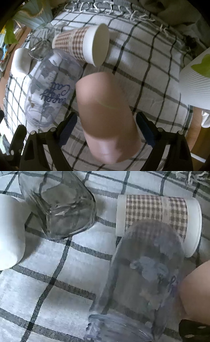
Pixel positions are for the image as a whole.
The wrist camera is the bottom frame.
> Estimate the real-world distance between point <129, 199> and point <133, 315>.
13.1 centimetres.
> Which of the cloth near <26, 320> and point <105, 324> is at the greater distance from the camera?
The cloth near <26, 320>.
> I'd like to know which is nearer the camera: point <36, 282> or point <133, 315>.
Point <133, 315>.
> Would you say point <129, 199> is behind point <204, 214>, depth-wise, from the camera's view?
No.
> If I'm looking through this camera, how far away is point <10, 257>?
18.1 centimetres.
